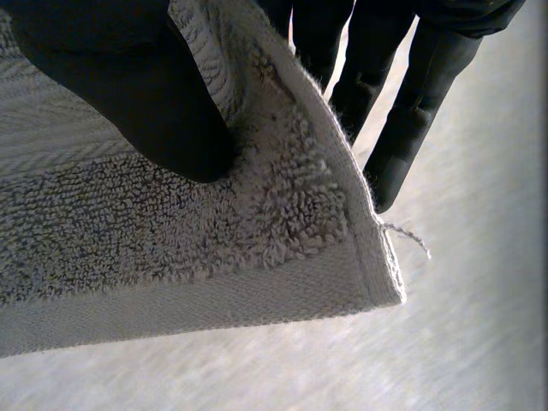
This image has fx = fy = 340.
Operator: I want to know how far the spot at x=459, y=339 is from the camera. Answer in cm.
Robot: 98.2 centimeters
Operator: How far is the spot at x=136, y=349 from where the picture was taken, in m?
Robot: 0.538 meters
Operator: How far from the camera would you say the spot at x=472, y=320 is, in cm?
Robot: 100.4 centimeters
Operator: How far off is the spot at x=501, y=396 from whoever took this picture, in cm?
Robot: 113.2 centimeters
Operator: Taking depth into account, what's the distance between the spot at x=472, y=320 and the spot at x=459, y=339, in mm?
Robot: 73 millimeters
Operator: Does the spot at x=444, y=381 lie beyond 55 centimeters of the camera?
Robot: yes
